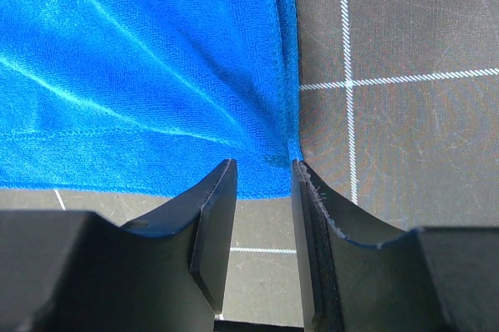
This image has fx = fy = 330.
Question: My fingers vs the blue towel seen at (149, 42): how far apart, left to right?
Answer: Left by 5.9 cm

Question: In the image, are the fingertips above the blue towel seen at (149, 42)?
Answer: No

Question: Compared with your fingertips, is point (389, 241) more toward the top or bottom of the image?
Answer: Bottom

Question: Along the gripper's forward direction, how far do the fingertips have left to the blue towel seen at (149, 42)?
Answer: Approximately 6.1 cm

